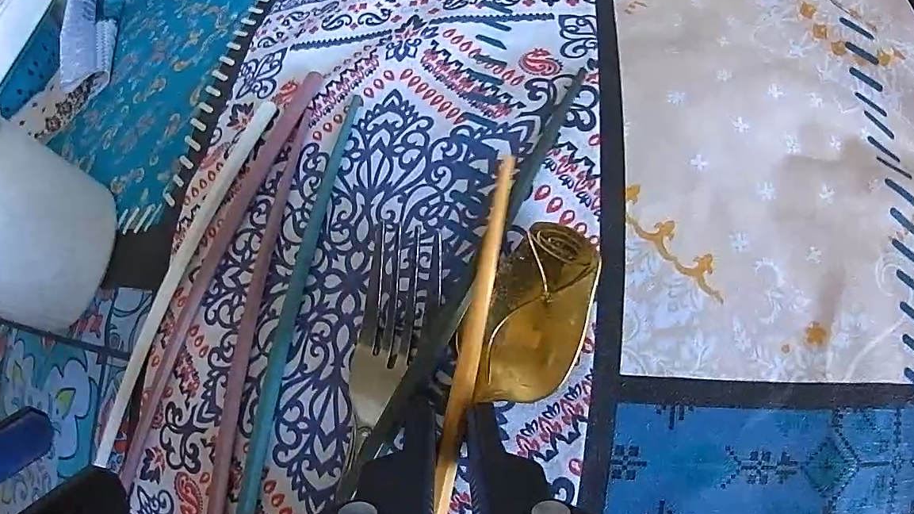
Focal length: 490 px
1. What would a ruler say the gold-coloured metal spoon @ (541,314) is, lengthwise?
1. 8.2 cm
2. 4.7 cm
2
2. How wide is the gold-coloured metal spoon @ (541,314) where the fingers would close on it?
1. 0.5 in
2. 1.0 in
2
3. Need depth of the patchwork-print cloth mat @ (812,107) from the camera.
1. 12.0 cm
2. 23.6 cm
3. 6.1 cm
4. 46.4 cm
1
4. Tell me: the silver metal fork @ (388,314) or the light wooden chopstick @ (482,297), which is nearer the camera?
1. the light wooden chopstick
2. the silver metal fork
1
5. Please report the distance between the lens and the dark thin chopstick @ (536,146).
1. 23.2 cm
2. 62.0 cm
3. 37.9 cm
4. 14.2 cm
4
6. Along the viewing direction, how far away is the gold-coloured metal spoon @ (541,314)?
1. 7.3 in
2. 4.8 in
2
